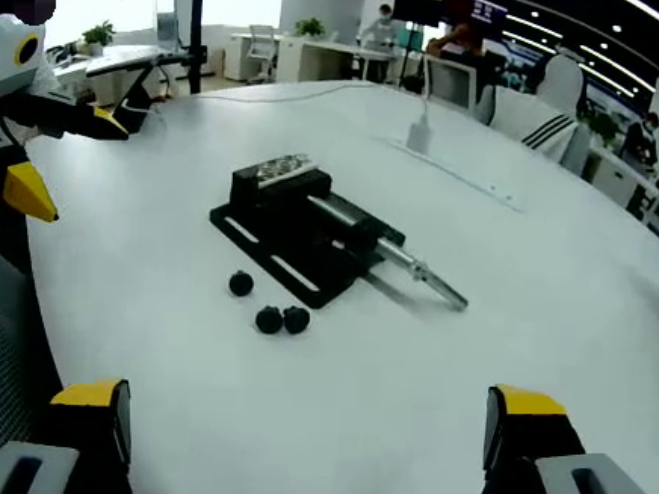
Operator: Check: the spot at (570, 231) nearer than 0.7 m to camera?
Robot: Yep
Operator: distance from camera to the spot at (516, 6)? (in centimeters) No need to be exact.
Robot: Approximately 351 cm
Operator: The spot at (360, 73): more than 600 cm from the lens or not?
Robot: Nope
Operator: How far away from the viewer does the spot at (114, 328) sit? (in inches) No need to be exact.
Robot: Approximately 7 in
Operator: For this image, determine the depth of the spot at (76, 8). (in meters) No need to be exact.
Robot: Approximately 2.02 m
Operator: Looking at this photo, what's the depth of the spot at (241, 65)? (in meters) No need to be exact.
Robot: Approximately 3.86 m
